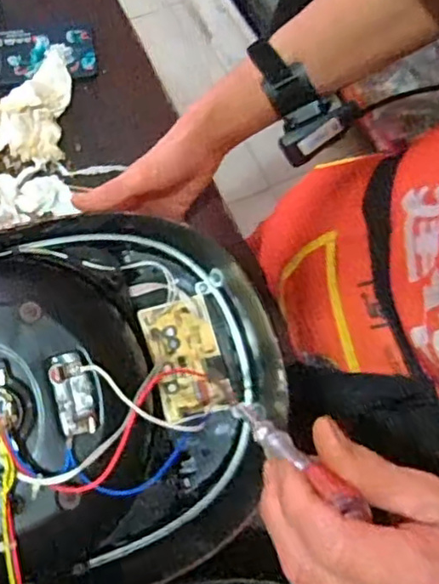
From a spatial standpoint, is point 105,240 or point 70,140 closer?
point 105,240

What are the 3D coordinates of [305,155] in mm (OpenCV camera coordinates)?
(71, -117, 502)

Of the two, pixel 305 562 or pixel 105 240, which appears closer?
pixel 305 562

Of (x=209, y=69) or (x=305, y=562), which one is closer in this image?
(x=305, y=562)

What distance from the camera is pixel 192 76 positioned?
1.49m

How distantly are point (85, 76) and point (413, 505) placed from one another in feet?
1.72

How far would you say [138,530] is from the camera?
0.53 m

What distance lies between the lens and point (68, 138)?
620mm

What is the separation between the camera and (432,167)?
42.8 centimetres

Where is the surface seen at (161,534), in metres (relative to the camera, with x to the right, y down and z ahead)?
(-0.053, 0.191, 0.531)

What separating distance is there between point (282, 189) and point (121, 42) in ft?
2.75

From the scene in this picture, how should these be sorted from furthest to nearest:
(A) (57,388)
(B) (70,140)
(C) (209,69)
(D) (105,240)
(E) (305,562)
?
(C) (209,69), (B) (70,140), (D) (105,240), (A) (57,388), (E) (305,562)

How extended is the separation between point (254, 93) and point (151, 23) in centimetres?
118.0

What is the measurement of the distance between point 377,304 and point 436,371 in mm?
64

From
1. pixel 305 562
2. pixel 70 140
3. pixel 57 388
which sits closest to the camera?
pixel 305 562

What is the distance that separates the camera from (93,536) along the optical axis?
51.6cm

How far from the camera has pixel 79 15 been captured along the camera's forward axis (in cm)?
64.8

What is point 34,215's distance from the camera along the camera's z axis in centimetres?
59.6

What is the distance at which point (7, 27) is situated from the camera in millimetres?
623

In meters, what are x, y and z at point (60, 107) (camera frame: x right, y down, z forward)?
(-0.177, -0.207, 0.617)

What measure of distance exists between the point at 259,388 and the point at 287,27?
322mm

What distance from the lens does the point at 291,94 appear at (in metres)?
0.47

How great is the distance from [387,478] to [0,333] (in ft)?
0.81
